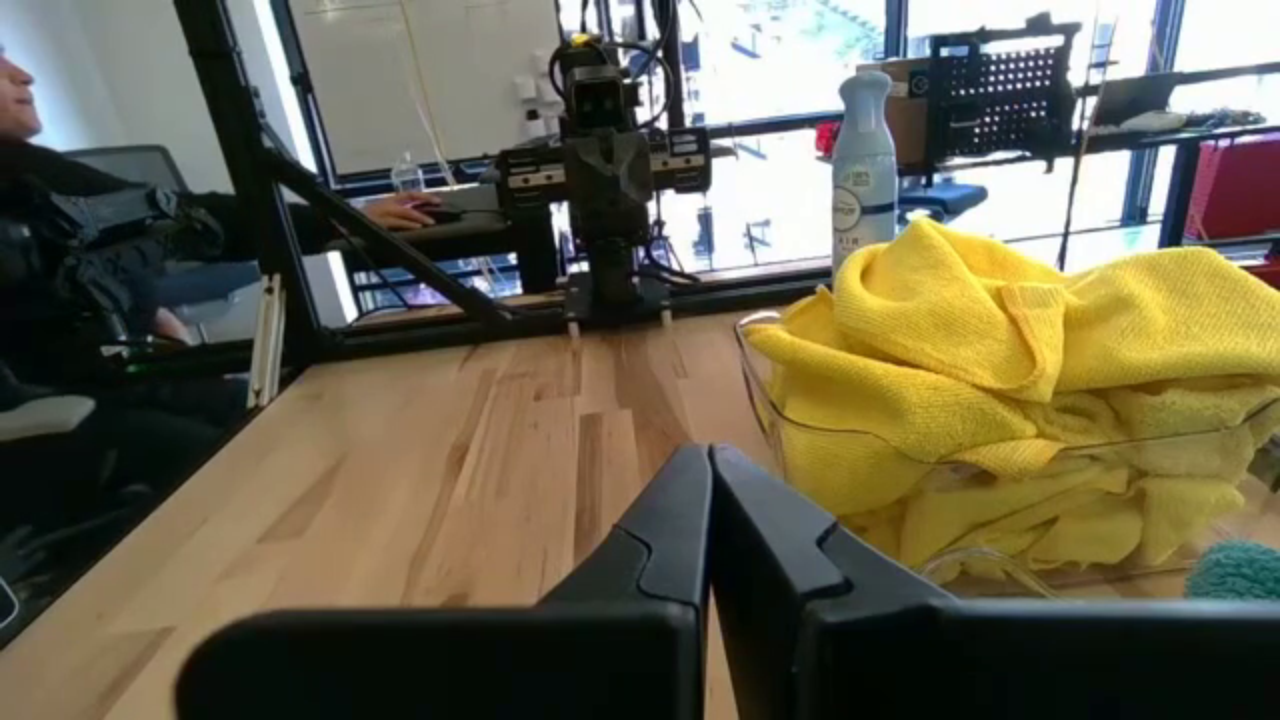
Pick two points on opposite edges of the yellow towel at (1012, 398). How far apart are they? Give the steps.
Physical size ≈ 15.6 cm
Endpoints: (1010, 550), (1015, 252)
Size in pixels = √((1015 - 1010)² + (550 - 252)²) = 298 px
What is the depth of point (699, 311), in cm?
76.8
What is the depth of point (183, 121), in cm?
296.1
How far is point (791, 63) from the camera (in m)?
3.55
